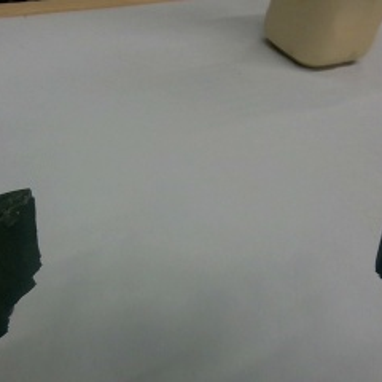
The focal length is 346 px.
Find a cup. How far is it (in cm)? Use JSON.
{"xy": [323, 31], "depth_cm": 28.1}
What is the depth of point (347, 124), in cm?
25.4
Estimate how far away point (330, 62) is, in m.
0.306
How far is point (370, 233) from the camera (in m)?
0.185
